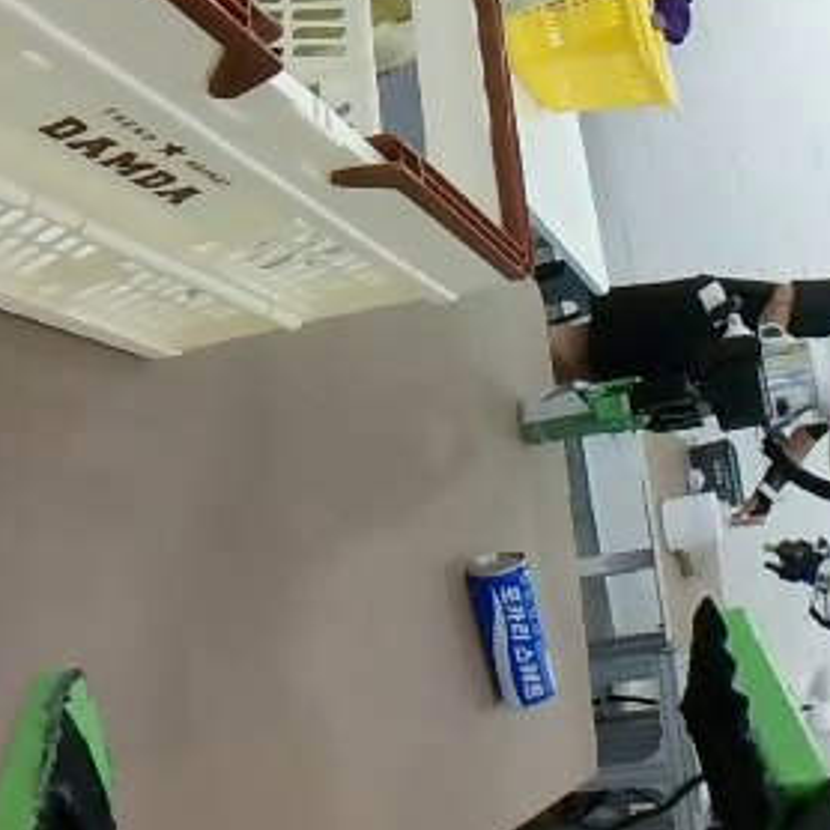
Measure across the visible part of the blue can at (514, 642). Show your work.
Actual size ≈ 13.7 cm
Edge pixels: (494, 556), (529, 705)
Size in the image = √((529 − 494)² + (705 − 556)²) = 153 px
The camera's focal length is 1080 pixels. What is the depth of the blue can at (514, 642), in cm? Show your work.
Distance = focal length × actual size / size in the image = 1080 × 13.7 / 153 = 96.7 cm
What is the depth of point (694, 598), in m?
2.832
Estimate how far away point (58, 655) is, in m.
0.443
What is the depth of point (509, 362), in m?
1.134
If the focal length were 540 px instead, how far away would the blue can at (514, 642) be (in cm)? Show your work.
Distance = focal length × actual size / size in the image = 540 × 13.7 / 153 = 48.4 cm
